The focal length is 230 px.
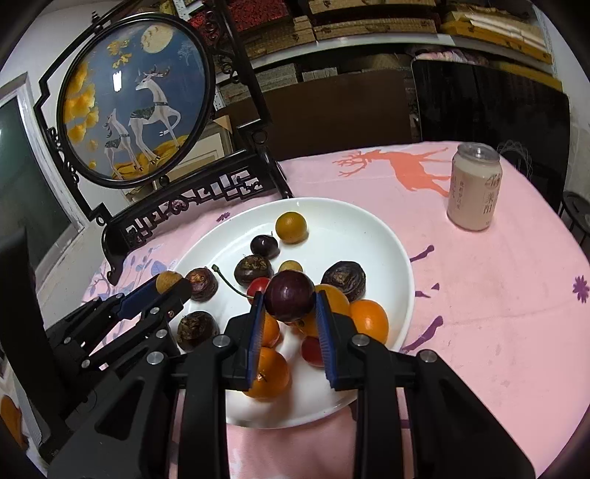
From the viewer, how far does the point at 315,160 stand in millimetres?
442

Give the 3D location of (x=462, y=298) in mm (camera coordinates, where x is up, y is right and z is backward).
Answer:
(-53, 154, -158)

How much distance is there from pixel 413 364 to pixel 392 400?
1.02 inches

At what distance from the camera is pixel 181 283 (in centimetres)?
16.0

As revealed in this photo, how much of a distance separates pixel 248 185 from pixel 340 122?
0.709 meters

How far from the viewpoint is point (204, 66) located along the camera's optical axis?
243mm

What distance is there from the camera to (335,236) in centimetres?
25.3

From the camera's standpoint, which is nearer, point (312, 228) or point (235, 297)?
point (235, 297)

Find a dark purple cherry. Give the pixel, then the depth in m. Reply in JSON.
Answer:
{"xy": [290, 301], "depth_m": 0.113}

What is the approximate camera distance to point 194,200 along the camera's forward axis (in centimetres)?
36.8

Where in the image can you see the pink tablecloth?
(497, 294)

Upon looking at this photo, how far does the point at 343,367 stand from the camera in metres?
0.068

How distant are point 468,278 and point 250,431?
23.6 cm

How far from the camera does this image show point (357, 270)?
187mm

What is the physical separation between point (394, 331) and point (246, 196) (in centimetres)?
32.3

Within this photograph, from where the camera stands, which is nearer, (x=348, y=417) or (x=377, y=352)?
(x=377, y=352)

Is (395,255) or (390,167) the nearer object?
(395,255)

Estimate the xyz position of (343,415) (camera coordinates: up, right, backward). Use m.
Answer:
(-0.128, 0.037, -0.126)

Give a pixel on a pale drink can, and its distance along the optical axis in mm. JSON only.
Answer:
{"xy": [473, 192], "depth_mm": 178}

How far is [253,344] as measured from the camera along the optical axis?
0.268ft
